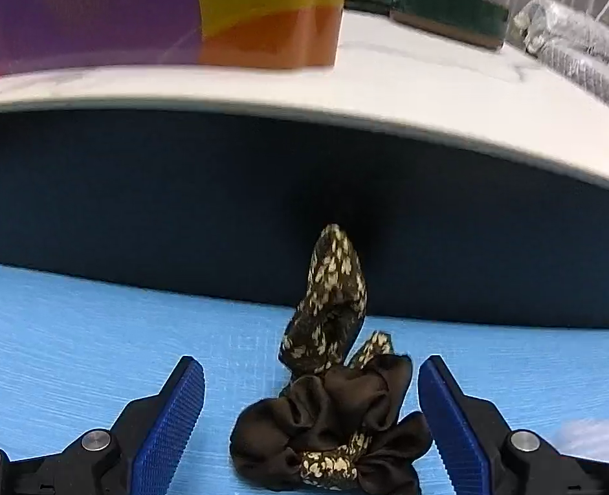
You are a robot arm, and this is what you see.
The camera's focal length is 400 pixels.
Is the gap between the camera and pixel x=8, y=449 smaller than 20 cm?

yes

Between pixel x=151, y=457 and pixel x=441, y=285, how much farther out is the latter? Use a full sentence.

Pixel x=441, y=285 sits deeper in the scene than pixel x=151, y=457, by 10.1 cm.

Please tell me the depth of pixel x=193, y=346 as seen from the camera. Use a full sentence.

Pixel x=193, y=346 is at a depth of 16.6 cm.

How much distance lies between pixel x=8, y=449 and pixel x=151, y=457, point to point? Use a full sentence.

The real-world distance between pixel x=8, y=449 and pixel x=151, y=457 is approximately 10.2 cm.

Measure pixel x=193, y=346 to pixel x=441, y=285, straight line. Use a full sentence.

Going straight from pixel x=193, y=346 to pixel x=441, y=285 covers 11.4 cm.

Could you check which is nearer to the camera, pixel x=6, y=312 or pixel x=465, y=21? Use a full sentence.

Between pixel x=6, y=312 and pixel x=465, y=21, the one closer to the camera is pixel x=6, y=312.

